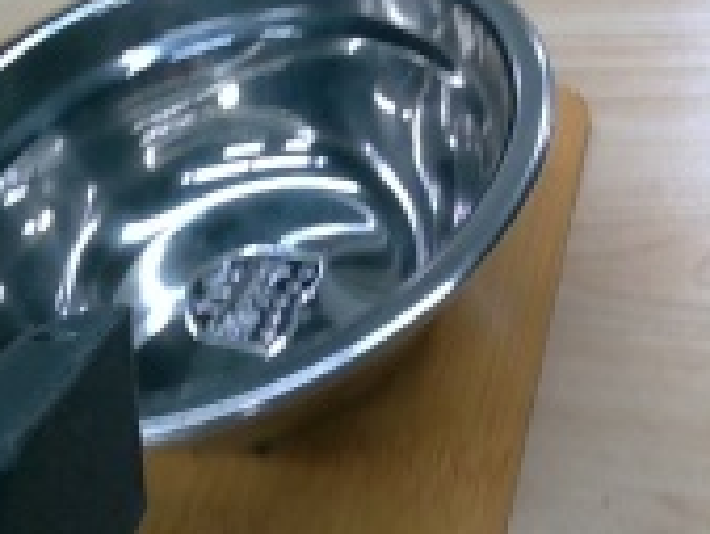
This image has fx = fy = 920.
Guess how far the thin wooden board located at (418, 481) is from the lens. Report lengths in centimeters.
16 cm, roughly.
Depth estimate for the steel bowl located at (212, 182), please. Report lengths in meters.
0.22 m.
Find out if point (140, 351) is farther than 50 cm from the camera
Nope
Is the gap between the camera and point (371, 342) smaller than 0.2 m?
Yep
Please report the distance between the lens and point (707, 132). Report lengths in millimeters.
The camera is 215 mm from point (707, 132).
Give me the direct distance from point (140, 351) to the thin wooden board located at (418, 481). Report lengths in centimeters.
I get 7 cm.
